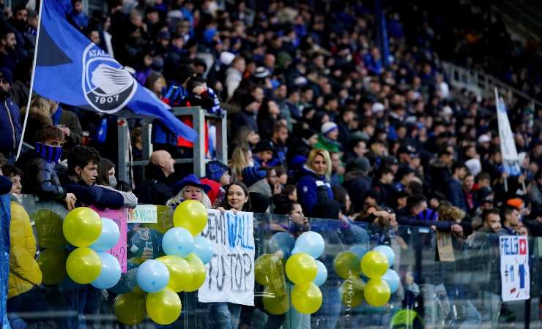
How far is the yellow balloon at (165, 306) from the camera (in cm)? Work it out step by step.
Opposite edges: (166, 287), (166, 325)
True span ≈ 27.6 cm
Span in pixels = 325 − 287 = 38 px
Focal length ≈ 2160 px
Depth = focal length × true span ÷ span in pixels = 2160 × 27.6 ÷ 38 = 1568.8 cm
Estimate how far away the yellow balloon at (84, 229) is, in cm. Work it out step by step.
Opposite edges: (82, 207), (82, 247)
True span ≈ 26.8 cm
Span in pixels = 247 − 207 = 40 px
Depth = focal length × true span ÷ span in pixels = 2160 × 26.8 ÷ 40 = 1447.2 cm
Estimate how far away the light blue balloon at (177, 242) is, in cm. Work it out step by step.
Opposite edges: (161, 242), (194, 242)
True span ≈ 24.3 cm
Span in pixels = 194 − 161 = 33 px
Depth = focal length × true span ÷ span in pixels = 2160 × 24.3 ÷ 33 = 1590.5 cm
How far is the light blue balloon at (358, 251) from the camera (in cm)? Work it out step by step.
Opposite edges: (350, 247), (362, 257)
True span ≈ 15.7 cm
Span in pixels = √((362 − 350)² + (257 − 247)²) = 16 px
Depth = focal length × true span ÷ span in pixels = 2160 × 15.7 ÷ 16 = 2119.5 cm
